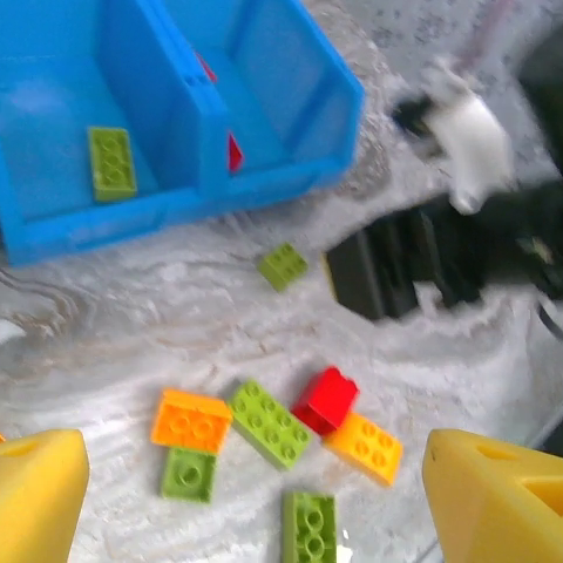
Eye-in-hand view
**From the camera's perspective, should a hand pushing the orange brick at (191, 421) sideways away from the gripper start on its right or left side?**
right

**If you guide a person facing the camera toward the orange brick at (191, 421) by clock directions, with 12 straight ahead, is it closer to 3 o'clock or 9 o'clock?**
3 o'clock

